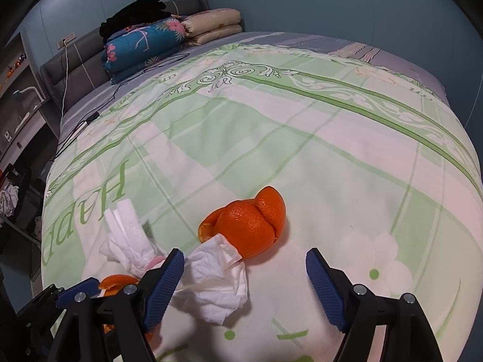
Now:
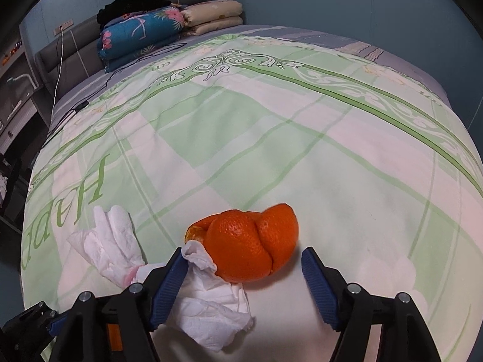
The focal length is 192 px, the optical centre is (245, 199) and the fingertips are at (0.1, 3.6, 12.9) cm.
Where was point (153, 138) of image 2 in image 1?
[167, 145]
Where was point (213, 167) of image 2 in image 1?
[221, 167]
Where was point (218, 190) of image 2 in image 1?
[226, 184]
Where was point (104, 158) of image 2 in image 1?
[123, 163]
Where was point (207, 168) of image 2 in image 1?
[216, 167]
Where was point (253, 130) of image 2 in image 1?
[253, 135]
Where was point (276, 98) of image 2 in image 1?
[273, 105]
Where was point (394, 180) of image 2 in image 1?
[377, 170]
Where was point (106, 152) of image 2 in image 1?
[124, 158]
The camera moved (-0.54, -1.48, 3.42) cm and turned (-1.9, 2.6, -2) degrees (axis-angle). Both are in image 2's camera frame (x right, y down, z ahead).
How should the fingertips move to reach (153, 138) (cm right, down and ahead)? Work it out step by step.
In image 1: (167, 145)
Lens distortion: too large to triangulate
Depth by eye ≈ 21.7 cm
Right of the camera ≈ -11.9 cm
Down from the camera ≈ -7.9 cm
From the fingertips = (right, down, depth) - fingertips = (-11.9, -7.9, 21.7) - (0.1, 3.6, 12.9) = (-12.0, -11.5, 8.8) cm
Would closing now pinch that exact spot? no
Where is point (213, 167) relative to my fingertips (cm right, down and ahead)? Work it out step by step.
In image 1: (221, 167)
Lens distortion: small
Corrected for the turn = (221, 167) rotated by (1.9, -2.6, 2) degrees = (213, 159)
Parallax in y = 159 - 167 = -8 px, too small to triangulate
Depth by eye ≈ 17.3 cm
Right of the camera ≈ -3.0 cm
Down from the camera ≈ -3.0 cm
From the fingertips = (right, down, depth) - fingertips = (-3.0, -3.0, 17.3) - (0.1, 3.6, 12.9) = (-3.1, -6.6, 4.4) cm
Would closing now pinch that exact spot? no
